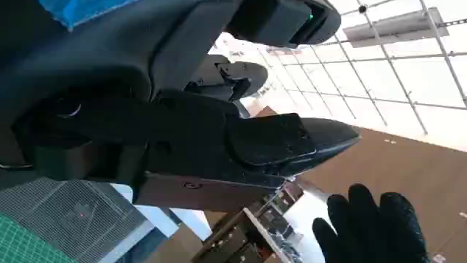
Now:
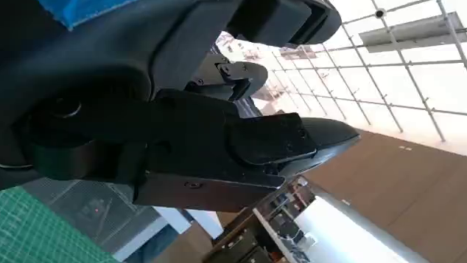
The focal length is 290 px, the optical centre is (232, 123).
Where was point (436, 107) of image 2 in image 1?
[418, 100]
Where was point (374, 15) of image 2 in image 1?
[357, 10]
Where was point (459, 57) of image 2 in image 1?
[439, 52]
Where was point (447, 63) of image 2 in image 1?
[428, 57]
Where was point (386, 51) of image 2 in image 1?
[369, 46]
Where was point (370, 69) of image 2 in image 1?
[354, 64]
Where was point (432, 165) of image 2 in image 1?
[416, 158]
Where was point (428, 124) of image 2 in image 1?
[411, 117]
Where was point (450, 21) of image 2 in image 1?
[430, 16]
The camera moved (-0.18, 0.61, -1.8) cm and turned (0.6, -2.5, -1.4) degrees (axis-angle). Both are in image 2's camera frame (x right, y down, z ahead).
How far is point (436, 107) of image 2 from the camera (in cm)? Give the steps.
Match in image 1: (418, 100)
Lens distortion: small
With the camera's turn undone = (418, 100) rotated by (-0.6, 2.5, 1.4) degrees = (437, 107)
Disparity in x = 437 - 436 = 1 px, too small to triangulate
Estimated depth ≈ 261.7 cm
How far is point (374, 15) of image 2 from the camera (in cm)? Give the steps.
Match in image 1: (357, 10)
Lens distortion: small
With the camera's turn undone = (357, 10) rotated by (-0.6, 2.5, 1.4) degrees = (375, 15)
Disparity in x = 375 - 374 = 1 px, too small to triangulate
Estimated depth ≈ 249.3 cm
